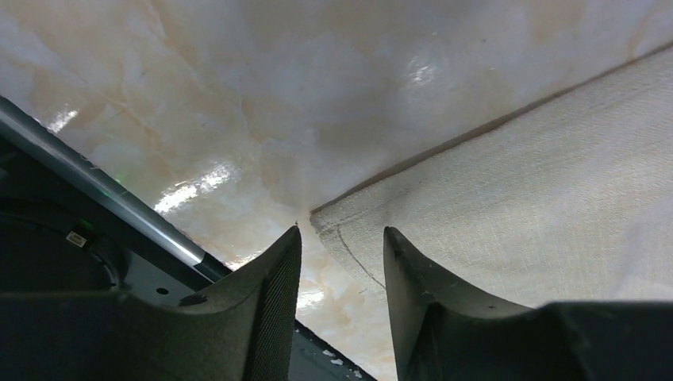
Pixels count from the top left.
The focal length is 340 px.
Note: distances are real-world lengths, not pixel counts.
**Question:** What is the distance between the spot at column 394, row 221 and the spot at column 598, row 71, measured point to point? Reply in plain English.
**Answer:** I get 9.4 centimeters.

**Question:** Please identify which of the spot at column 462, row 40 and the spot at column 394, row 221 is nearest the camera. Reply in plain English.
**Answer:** Should be the spot at column 462, row 40.

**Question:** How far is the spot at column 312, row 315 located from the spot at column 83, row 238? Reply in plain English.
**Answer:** Around 13.1 centimeters.

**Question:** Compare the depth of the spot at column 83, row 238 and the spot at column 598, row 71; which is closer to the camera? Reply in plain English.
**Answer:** The spot at column 598, row 71, I think.

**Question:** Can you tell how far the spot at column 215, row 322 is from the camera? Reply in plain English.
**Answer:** Its depth is about 4.8 centimeters.

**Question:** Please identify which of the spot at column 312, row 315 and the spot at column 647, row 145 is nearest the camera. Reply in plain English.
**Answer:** The spot at column 647, row 145 is closer.

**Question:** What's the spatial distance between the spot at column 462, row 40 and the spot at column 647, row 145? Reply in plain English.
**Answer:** About 9.1 centimeters.

